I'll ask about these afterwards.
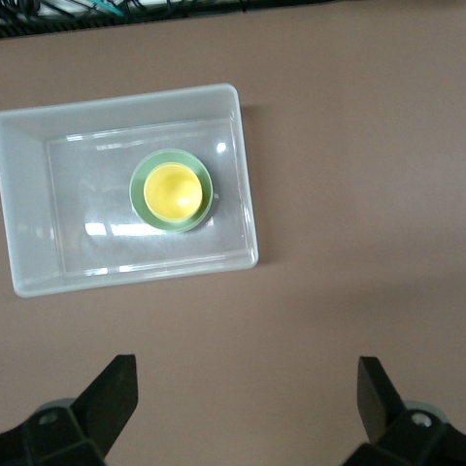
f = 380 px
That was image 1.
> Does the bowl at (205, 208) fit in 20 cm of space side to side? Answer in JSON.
{"answer": true}
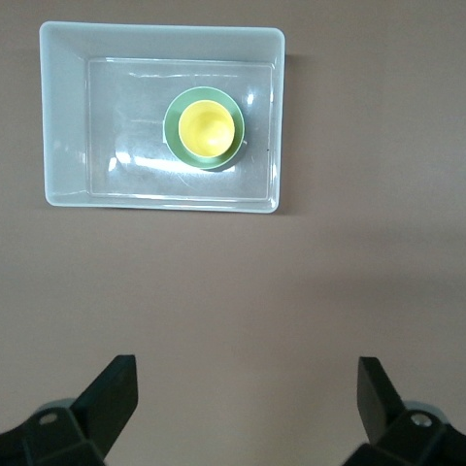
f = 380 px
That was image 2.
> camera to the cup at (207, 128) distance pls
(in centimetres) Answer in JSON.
{"answer_cm": 56.5}
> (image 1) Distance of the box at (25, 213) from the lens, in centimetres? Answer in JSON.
{"answer_cm": 52.2}
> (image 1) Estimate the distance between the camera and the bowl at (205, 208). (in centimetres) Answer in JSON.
{"answer_cm": 56.2}
